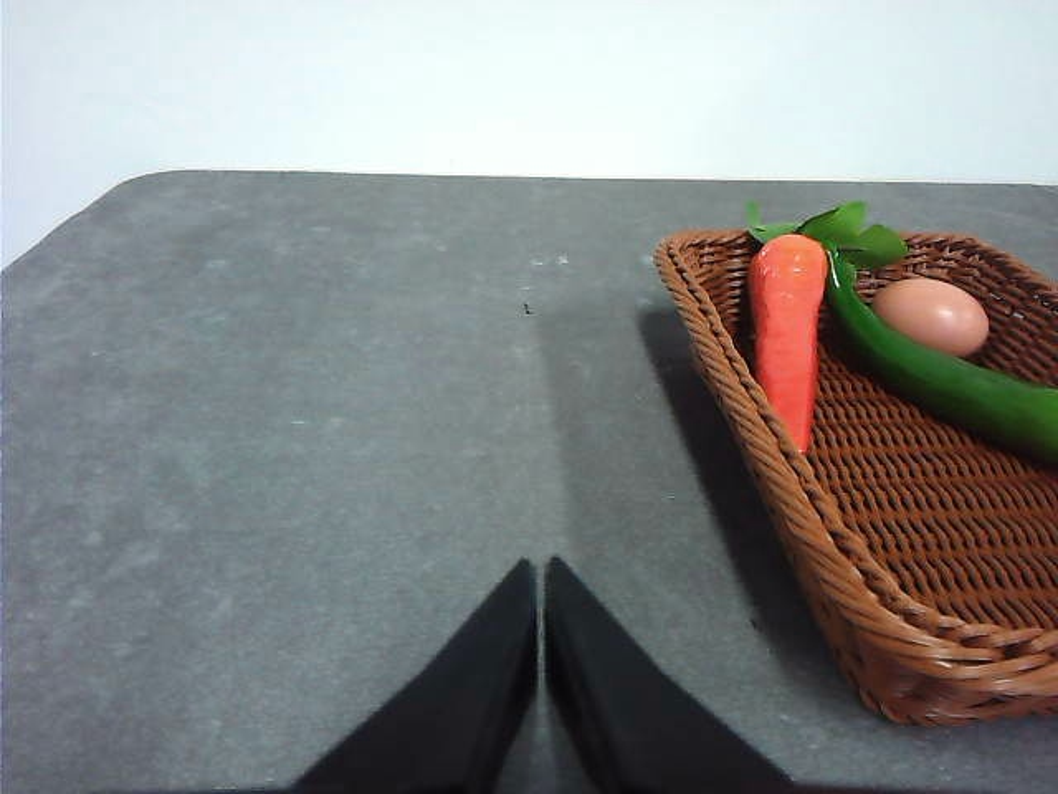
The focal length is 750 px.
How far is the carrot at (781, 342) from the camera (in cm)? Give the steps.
True size: about 2.9 cm
Endpoints: (754, 340), (817, 346)
Size in the image = sqrt((817 - 754)^2 + (346 - 340)^2) = 63 px
Distance from the camera = focal length * true size / size in the image = 750 * 2.9 / 63 = 34.5 cm
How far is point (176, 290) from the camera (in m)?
0.479
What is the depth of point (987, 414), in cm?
33.4
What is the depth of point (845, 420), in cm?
35.7
